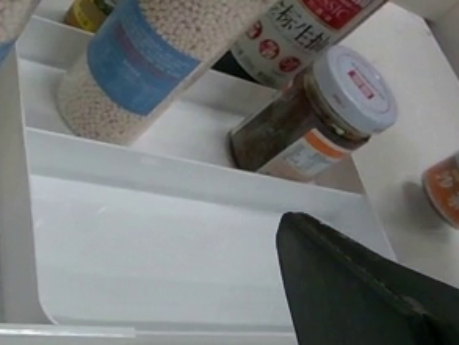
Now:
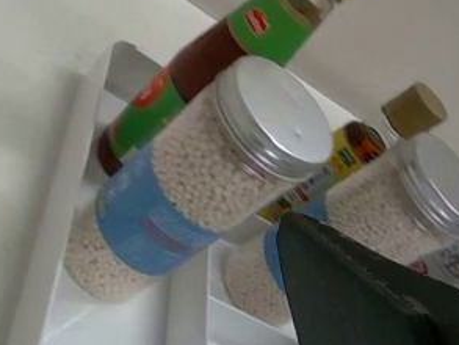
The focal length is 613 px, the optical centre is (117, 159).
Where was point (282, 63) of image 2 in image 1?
out of view
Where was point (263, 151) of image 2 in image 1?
out of view
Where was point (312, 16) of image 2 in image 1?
out of view
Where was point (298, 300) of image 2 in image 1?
on the gripper
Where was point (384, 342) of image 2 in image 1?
on the gripper
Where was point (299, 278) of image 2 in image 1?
on the gripper
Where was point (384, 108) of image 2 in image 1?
out of view
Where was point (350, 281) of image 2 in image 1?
on the gripper
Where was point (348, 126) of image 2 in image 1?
out of view
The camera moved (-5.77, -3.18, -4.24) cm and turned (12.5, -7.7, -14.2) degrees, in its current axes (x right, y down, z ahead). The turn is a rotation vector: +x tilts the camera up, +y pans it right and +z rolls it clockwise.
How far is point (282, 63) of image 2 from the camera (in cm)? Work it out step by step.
Match in image 1: out of view, so can't triangulate
Depth by eye ≈ 32.4 cm
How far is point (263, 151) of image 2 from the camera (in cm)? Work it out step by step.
Match in image 1: out of view, so can't triangulate
Depth by eye ≈ 24.7 cm
